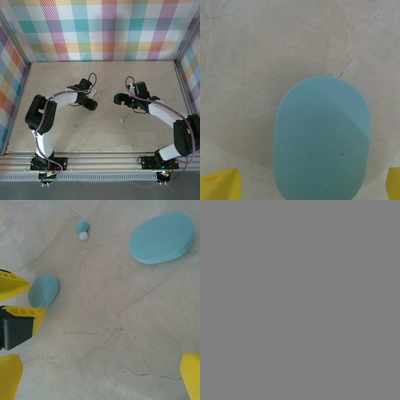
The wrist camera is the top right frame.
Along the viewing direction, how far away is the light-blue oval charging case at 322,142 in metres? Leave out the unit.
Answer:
0.083
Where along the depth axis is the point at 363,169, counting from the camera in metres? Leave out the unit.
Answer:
0.085
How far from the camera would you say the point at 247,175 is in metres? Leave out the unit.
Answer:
0.108
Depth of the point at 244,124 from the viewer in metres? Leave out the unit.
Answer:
0.106
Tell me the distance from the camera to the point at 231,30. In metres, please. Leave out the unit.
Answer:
0.102
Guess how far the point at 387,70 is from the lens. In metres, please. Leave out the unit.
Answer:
0.104
